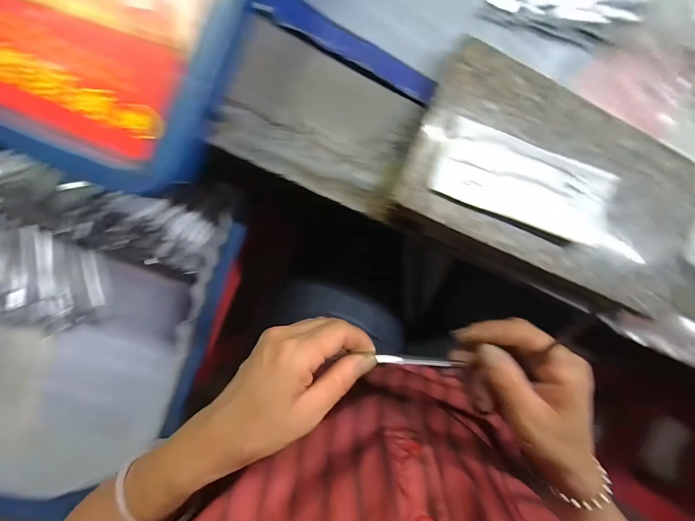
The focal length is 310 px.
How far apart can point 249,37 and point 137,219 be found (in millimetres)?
219

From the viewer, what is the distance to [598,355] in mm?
934

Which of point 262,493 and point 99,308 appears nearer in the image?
point 262,493

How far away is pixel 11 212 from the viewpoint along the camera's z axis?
342mm

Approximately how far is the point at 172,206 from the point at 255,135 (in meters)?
0.163

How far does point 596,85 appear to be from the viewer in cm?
26.7

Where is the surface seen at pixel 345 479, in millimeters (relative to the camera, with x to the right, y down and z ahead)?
(-2, 161, 230)

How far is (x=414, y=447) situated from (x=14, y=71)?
0.399 meters

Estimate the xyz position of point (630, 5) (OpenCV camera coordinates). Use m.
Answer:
(0.241, -0.218, 0.266)

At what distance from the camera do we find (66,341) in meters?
0.389

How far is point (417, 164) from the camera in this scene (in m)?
0.222

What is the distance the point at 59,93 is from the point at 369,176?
22.3 cm

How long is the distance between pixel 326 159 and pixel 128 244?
0.828ft

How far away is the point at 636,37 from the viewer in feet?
0.882

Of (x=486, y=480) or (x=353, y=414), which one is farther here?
(x=353, y=414)

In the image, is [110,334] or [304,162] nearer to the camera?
[304,162]

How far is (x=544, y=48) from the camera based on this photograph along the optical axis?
10.54 inches

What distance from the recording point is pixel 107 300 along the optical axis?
386 millimetres

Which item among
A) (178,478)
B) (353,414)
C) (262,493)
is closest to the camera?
(178,478)

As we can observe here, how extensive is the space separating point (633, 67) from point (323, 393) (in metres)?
0.369

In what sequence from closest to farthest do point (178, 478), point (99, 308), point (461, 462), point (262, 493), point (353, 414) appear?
1. point (178, 478)
2. point (262, 493)
3. point (461, 462)
4. point (353, 414)
5. point (99, 308)

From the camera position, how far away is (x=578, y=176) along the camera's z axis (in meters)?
0.233

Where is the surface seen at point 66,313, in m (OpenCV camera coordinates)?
(-0.338, 0.064, 0.376)
